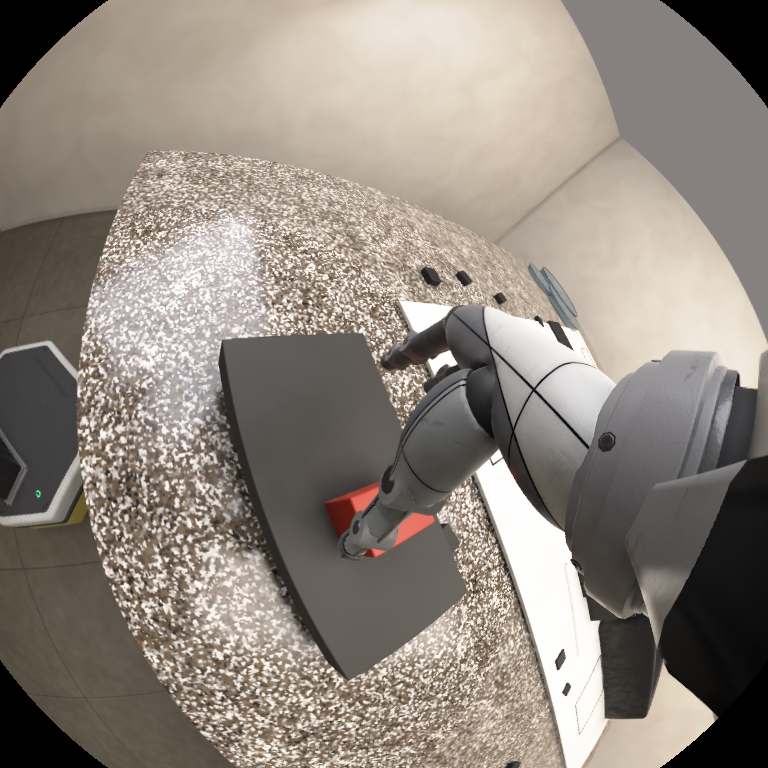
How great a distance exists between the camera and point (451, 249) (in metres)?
0.918

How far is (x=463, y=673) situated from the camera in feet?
0.910

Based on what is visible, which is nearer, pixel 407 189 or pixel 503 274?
pixel 503 274

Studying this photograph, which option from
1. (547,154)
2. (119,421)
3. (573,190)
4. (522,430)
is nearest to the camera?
(522,430)

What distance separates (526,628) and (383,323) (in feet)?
2.288

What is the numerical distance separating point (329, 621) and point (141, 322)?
40.2 centimetres

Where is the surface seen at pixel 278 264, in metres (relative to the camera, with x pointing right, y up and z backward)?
(-0.183, 0.208, -0.443)

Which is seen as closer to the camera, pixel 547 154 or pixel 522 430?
pixel 522 430

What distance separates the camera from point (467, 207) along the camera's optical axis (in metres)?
2.127

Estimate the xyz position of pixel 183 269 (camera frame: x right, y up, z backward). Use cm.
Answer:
(-30.3, 17.3, -33.3)

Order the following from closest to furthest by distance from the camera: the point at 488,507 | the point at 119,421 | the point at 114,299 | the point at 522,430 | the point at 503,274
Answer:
the point at 522,430 < the point at 119,421 < the point at 114,299 < the point at 488,507 < the point at 503,274

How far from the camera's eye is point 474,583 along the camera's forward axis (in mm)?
375

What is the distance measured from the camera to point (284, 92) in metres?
0.816

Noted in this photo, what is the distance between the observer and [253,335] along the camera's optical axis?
1.188 feet

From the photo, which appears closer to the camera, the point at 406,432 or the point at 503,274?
the point at 406,432

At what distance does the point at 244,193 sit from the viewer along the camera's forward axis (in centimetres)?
47.5

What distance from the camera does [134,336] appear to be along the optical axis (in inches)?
10.17

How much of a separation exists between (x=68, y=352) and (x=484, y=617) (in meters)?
1.513

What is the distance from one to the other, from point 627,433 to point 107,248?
1.875ft

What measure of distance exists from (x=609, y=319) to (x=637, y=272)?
0.540 meters

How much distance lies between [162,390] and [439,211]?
2465mm

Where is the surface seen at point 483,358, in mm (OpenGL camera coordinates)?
(32, 8, -89)

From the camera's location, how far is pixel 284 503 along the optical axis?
22.2 cm
